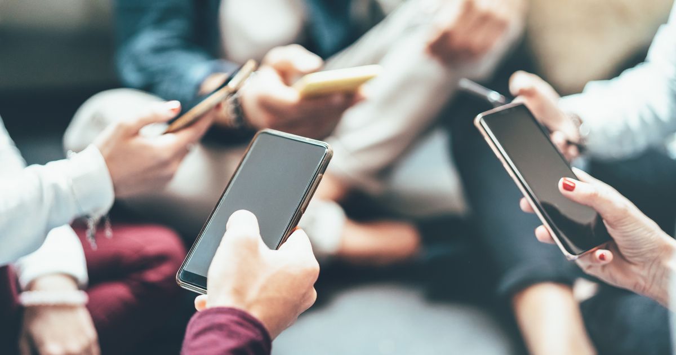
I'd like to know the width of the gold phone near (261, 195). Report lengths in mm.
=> 67
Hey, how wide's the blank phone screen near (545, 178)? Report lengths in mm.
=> 68
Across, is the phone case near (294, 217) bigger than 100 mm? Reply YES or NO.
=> NO
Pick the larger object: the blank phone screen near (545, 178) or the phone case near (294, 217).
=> phone case
